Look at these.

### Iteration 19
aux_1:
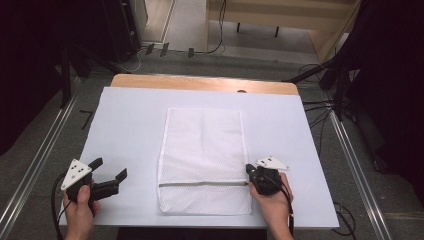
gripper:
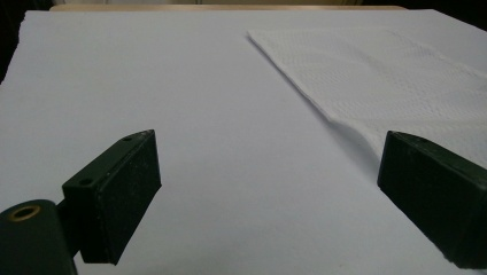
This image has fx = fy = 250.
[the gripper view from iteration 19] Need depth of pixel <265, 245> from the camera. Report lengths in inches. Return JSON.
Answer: {"answer_in": 6.0}

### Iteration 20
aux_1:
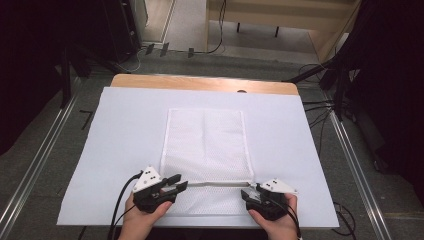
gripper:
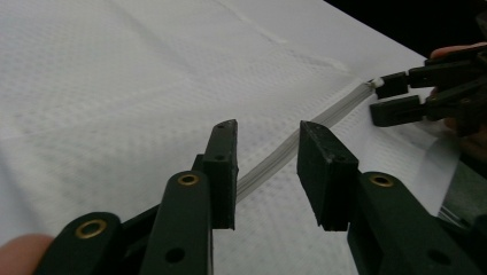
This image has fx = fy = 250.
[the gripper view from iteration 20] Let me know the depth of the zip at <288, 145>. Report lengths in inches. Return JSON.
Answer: {"answer_in": 8.1}
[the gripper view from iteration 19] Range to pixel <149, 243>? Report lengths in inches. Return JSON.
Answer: {"answer_in": 5.7}
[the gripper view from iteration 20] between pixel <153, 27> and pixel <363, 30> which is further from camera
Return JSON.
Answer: {"answer": "pixel <363, 30>"}
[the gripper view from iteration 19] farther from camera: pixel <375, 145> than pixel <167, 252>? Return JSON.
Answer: {"answer": true}
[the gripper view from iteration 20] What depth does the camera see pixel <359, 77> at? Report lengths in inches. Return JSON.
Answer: {"answer_in": 12.3}
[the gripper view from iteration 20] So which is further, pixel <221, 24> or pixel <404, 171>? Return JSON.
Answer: {"answer": "pixel <221, 24>"}
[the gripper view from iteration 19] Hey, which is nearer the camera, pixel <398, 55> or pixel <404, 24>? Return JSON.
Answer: {"answer": "pixel <398, 55>"}
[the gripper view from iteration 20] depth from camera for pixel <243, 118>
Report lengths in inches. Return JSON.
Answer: {"answer_in": 8.3}
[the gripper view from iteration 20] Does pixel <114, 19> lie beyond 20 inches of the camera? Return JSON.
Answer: {"answer": false}
